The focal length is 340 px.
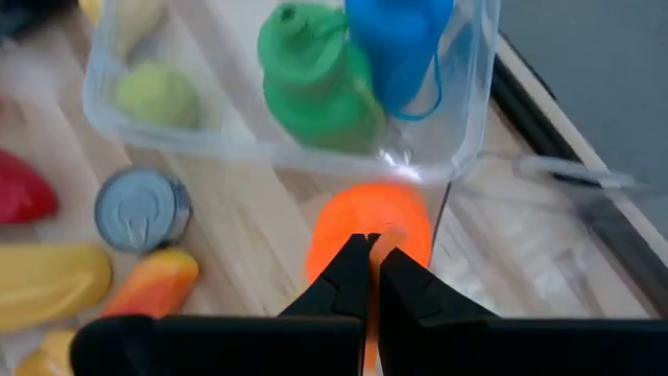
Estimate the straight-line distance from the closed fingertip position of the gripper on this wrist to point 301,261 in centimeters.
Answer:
24.3

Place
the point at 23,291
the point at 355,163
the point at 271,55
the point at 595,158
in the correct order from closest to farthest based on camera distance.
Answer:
the point at 271,55, the point at 355,163, the point at 23,291, the point at 595,158

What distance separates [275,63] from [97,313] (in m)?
0.351

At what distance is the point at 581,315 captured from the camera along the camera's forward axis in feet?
1.006

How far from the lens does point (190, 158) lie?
368 mm

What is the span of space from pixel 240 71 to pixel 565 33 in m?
1.282

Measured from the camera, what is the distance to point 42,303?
276mm

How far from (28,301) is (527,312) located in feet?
1.388

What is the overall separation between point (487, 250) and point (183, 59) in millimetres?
385

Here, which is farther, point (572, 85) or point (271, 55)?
point (572, 85)

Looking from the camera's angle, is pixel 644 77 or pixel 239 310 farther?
pixel 644 77

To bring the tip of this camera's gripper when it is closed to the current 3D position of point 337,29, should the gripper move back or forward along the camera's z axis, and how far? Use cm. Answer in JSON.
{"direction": "forward", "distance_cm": 5.7}

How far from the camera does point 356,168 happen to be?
19.7 cm

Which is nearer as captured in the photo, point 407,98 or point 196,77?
point 407,98

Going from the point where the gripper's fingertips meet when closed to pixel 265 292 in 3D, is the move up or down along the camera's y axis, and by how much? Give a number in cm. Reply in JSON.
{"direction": "down", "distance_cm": 8.7}

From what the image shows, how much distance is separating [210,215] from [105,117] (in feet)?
0.524

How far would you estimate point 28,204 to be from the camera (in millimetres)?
345

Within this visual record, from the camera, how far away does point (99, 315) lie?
14.00 inches

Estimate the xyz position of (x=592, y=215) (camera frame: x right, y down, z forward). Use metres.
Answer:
(0.241, 0.025, 0.312)

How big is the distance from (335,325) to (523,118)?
1.138 feet

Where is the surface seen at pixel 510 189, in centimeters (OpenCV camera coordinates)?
(17.2, 0.1, 32.7)

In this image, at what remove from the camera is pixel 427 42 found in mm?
223

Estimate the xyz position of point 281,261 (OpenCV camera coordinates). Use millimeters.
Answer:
(-54, 74, 344)

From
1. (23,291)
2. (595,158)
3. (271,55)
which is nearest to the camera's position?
(271,55)

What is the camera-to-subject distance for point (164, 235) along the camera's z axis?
0.332 metres

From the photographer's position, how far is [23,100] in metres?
0.400

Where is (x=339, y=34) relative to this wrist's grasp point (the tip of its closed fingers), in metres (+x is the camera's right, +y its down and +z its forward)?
(-0.008, -0.094, 0.057)
